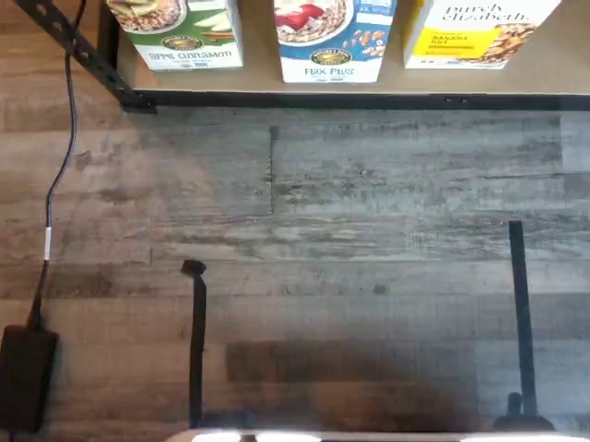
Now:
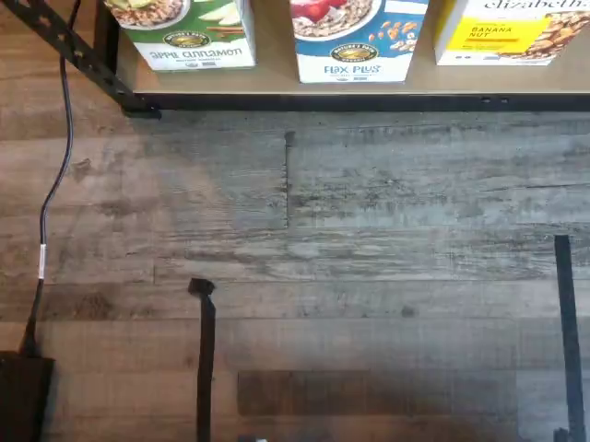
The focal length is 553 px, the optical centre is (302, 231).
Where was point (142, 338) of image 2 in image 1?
[139, 313]
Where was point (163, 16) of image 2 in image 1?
[162, 22]
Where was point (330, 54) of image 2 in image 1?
[310, 58]
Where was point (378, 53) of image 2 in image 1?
[352, 58]
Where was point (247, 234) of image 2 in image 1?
[235, 219]
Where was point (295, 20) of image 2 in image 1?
[279, 28]
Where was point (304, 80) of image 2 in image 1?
[287, 80]
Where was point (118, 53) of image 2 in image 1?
[118, 53]
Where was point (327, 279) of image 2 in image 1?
[308, 260]
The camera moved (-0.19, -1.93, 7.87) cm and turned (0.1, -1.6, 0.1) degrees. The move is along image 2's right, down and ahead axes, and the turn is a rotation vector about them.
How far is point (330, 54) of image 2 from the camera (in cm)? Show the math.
In image 1: (310, 58)
Lens distortion: small
Without the rotation = (310, 58) rotated by (-0.1, 1.6, -0.1) degrees = (325, 59)
Disparity in x = 325 - 330 = -5 px, too small to triangulate
Estimated depth: about 58.9 cm
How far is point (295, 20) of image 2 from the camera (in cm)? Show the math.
In image 1: (279, 28)
Lens distortion: small
Without the rotation = (279, 28) rotated by (-0.1, 1.6, -0.1) degrees = (294, 29)
Disparity in y = 29 - 20 = 9 px, too small to triangulate
Estimated depth: about 52.7 cm
